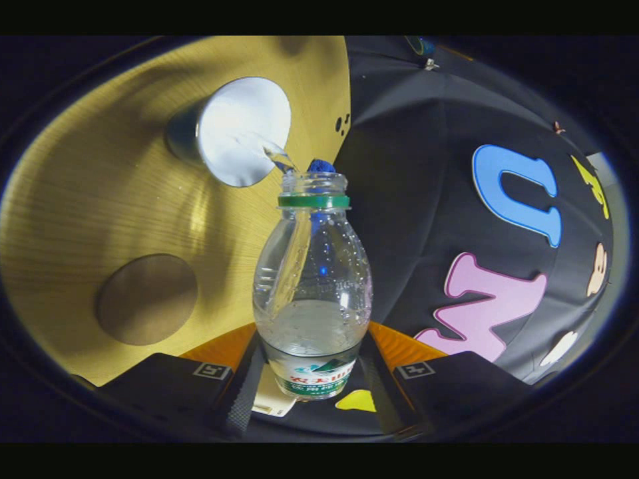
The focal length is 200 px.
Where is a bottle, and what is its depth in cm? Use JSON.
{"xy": [312, 295], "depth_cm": 9.2}
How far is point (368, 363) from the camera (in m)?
0.101
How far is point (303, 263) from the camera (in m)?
0.091
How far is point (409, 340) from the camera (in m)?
0.103
